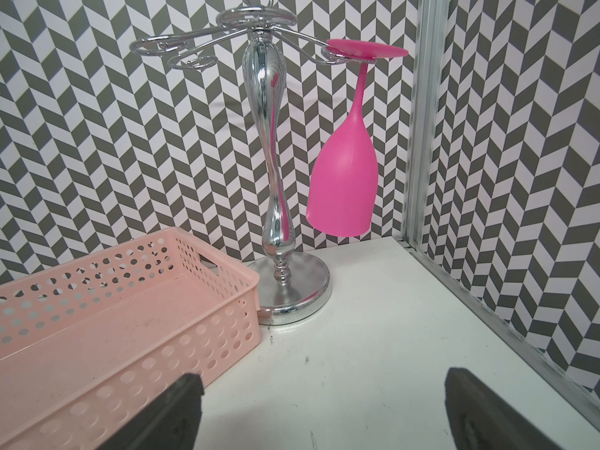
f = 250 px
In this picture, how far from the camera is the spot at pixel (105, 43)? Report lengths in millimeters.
346 mm
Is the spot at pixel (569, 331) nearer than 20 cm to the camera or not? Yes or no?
No
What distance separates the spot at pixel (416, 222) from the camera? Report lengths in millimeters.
532 mm
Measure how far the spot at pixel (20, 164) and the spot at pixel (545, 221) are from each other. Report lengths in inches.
28.0 in
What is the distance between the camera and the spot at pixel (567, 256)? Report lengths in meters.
0.278 m
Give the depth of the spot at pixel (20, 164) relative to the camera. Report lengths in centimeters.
37.7 cm
